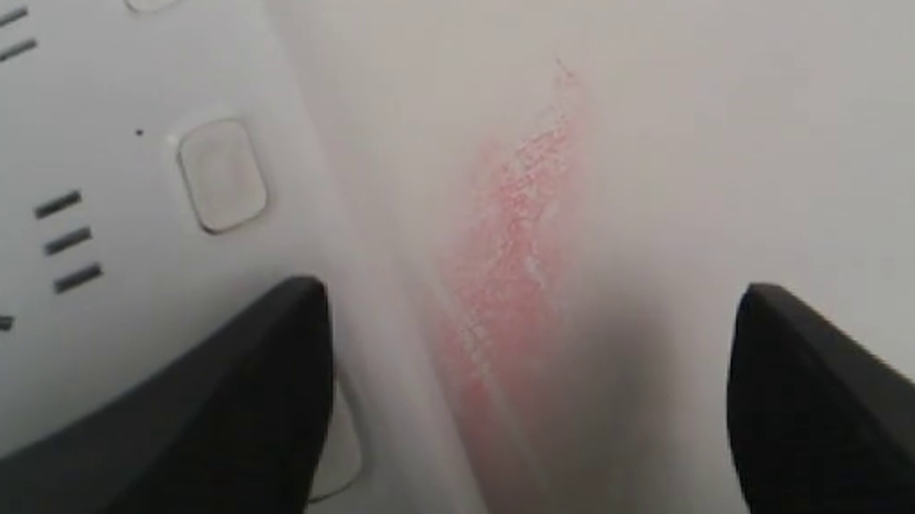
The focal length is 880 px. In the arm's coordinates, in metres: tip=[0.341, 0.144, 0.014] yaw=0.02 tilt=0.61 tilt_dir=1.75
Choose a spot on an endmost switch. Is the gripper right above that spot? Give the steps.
Endmost switch: pixel (219, 160)
Where the gripper would land: (546, 389)
Error right in the image ≈ -0.050 m
Error up in the image ≈ 0.035 m
Image right, in the arm's axes = (cos(yaw), sin(yaw)) = (cos(0.02), sin(0.02)) = (1.000, 0.020)
Image up, in the arm's axes = (-sin(yaw), cos(yaw)) = (-0.020, 1.000)
Move = error right × image right + error up × image up = -0.050 × (1.000, 0.020) + 0.035 × (-0.020, 1.000) = (-0.051, 0.034) m
Goal = tip + move = (0.341, 0.144) + (-0.051, 0.034) = (0.290, 0.178) m
Length of the move = √((-0.051)² + 0.034²) = 0.061 m
Lined up (within 0.02 m)? 0.061 ≥ 0.02, so no
